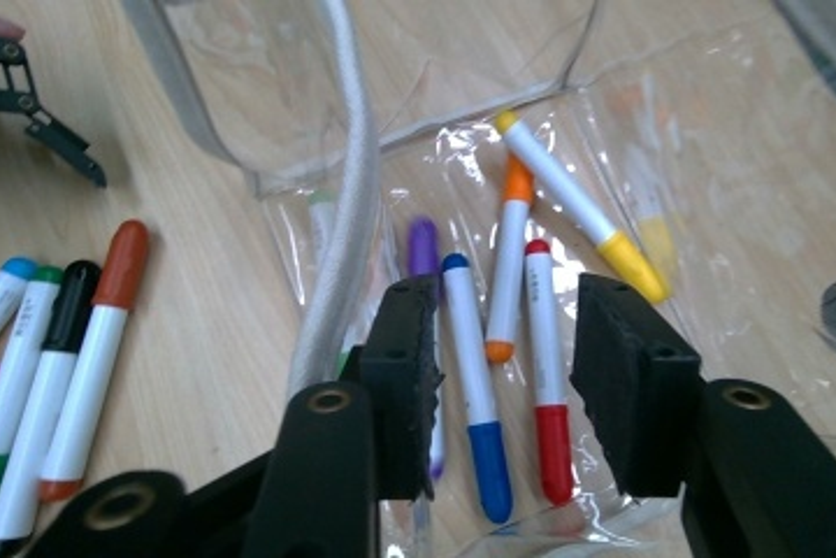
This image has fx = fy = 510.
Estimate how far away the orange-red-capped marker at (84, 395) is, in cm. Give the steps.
Actual span ≈ 13.4 cm
Edge pixels: (54, 502), (135, 222)
Apparent span = sqrt((135 - 54)^2 + (502 - 222)^2) = 291 px
Distance = focal length * actual span / apparent span = 510 * 13.4 / 291 = 23.5 cm
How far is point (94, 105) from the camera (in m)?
0.289
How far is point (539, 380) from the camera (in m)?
0.259
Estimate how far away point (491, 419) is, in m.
0.248
